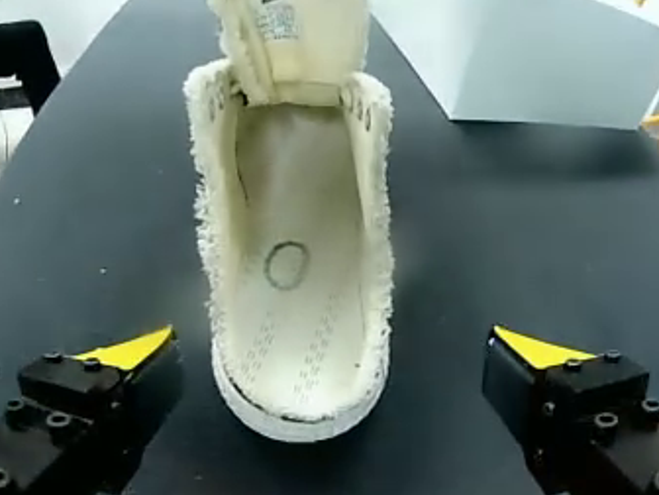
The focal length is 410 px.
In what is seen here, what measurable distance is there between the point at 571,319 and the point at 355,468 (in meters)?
0.16

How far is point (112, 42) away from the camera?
0.38 metres

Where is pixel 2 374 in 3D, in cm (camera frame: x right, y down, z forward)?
(-16.6, 7.2, 15.6)

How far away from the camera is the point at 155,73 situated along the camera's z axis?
0.34 meters

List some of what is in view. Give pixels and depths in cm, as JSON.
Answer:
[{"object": "shoe", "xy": [289, 217], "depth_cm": 23.4}]

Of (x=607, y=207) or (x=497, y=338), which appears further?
(x=607, y=207)

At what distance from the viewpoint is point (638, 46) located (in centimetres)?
29.7

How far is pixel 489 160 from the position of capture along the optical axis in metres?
0.31

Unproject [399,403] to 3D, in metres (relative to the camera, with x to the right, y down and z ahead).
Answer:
(0.032, 0.074, 0.184)

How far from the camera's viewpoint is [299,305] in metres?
0.19

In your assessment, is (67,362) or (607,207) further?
(607,207)

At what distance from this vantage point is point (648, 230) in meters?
0.28

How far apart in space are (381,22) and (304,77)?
322 millimetres

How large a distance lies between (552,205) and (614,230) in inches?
2.47

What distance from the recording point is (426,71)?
0.37 metres

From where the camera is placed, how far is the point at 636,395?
0.07 m

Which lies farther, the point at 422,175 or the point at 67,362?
the point at 422,175

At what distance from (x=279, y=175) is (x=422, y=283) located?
0.11 meters
